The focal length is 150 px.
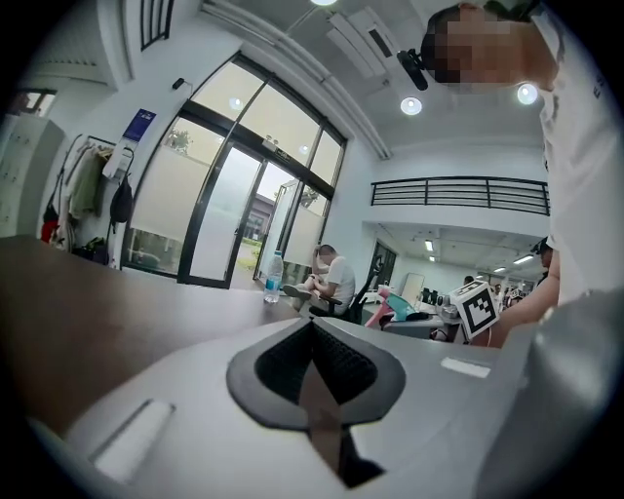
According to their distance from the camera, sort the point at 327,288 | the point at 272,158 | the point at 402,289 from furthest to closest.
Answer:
1. the point at 402,289
2. the point at 272,158
3. the point at 327,288

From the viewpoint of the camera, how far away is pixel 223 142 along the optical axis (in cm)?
180.2

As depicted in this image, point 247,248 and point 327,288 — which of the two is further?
point 247,248

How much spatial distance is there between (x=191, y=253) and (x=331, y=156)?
371.6cm

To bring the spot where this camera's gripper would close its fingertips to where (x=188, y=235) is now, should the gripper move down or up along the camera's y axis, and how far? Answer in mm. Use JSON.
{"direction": "up", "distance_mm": 211}

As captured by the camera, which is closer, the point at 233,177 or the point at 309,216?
the point at 233,177

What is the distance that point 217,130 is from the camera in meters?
1.717

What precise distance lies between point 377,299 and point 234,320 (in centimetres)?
640.9

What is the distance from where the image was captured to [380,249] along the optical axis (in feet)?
18.089

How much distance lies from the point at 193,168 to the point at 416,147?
5340mm

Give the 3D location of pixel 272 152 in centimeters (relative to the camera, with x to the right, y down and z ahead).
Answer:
(-70.5, -168.0, 233.0)

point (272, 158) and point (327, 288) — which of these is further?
point (272, 158)

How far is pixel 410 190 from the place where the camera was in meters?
3.281

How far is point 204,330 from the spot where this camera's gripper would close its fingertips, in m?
0.315

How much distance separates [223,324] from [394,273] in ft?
25.505

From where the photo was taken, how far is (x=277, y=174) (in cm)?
280.6

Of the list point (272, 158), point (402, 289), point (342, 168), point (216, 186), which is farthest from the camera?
point (402, 289)

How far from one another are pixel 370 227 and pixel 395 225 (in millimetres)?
805

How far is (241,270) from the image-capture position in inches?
110.92

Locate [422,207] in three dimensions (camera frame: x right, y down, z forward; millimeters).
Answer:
(2611, -928, 2946)

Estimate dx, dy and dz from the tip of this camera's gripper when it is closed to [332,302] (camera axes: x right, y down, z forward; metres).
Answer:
(0.203, 0.517, 1.316)

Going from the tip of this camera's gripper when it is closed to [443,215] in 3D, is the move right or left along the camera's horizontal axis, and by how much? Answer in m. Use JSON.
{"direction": "right", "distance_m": 2.864}

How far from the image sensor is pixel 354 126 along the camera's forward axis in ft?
10.674

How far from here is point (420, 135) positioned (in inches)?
121.64

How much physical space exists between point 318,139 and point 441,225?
11.071 feet

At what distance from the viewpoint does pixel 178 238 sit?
5.559 ft

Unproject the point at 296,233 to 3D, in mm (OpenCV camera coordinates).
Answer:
(-314, -269, 3029)
